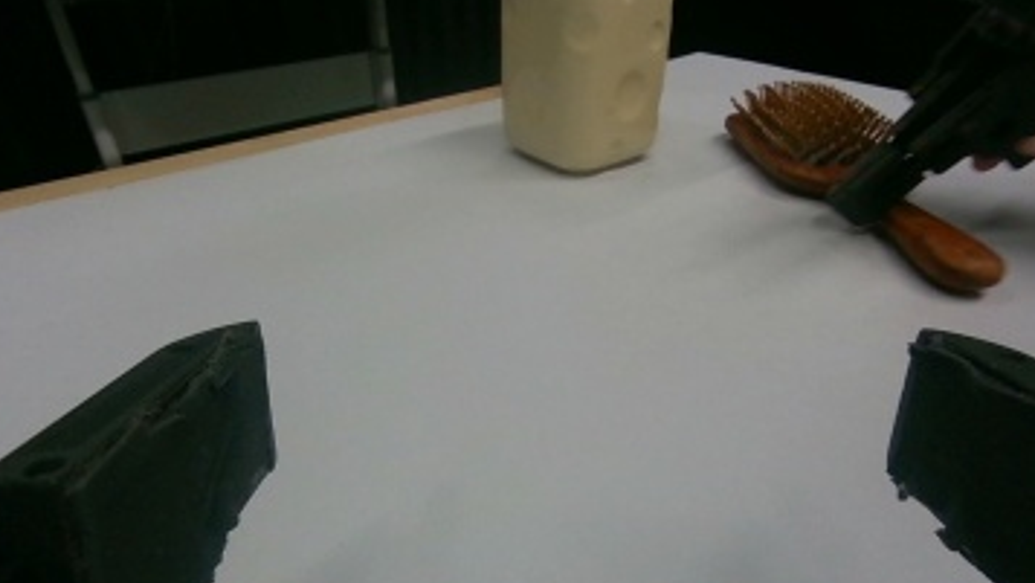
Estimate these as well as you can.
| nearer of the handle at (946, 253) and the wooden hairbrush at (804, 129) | The handle |
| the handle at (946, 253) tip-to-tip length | 2.4 inches |
